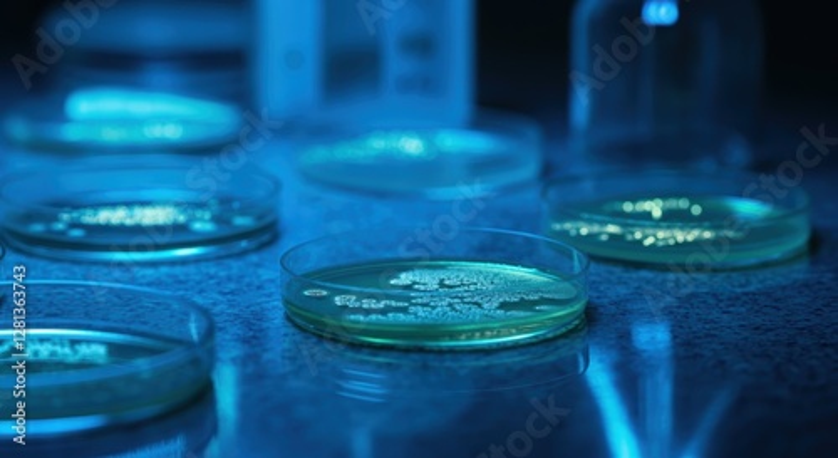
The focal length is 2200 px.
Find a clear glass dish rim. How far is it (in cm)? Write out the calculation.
Position in the image: (354, 234)
Edges: (280, 264), (585, 257)
Size in pixels = √((585 - 280)² + (264 - 257)²) = 305 px
Actual size ≈ 9.0 cm
Depth = focal length · actual size / size in pixels = 2200 · 9.0 / 305 = 64.9 cm
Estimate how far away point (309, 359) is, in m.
0.593
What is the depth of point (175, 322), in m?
0.598
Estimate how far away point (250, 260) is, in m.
0.698
